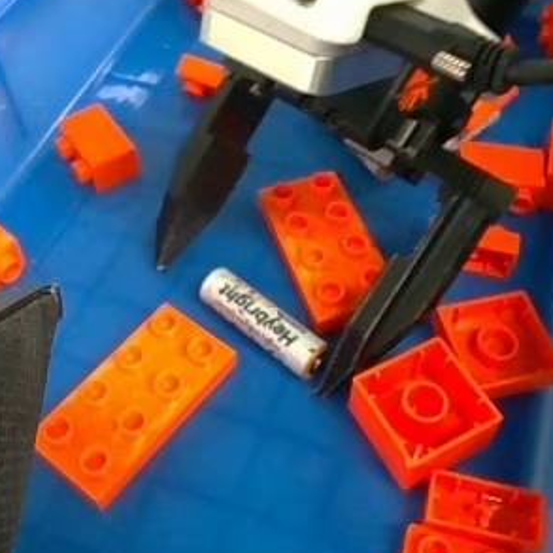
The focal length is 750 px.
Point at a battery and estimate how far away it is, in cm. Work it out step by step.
Pixel: (261, 323)
Edges: (204, 278), (318, 363)
Size in the image = √((318 - 204)² + (363 - 278)²) = 142 px
Physical size ≈ 4.8 cm
Distance from the camera = focal length · physical size / size in the image = 750 · 4.8 / 142 = 25.4 cm
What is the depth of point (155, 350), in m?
0.231
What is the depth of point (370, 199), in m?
0.280
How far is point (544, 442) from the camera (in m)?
0.214
